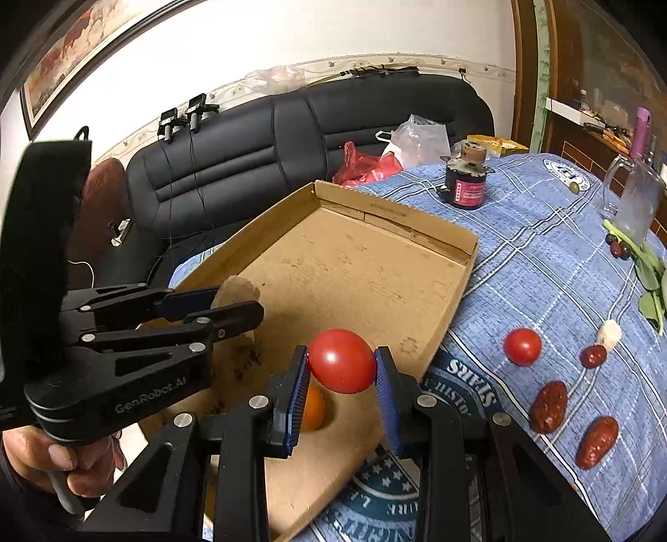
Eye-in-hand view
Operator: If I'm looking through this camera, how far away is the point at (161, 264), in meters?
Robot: 0.920 meters
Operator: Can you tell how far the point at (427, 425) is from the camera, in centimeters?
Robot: 6.6 centimeters
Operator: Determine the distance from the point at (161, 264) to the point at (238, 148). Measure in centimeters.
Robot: 59.6 centimeters
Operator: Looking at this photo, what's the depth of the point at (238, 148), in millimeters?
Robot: 883 millimeters
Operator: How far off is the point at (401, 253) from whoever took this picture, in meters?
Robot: 0.255 meters
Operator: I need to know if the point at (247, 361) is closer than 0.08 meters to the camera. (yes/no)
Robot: No
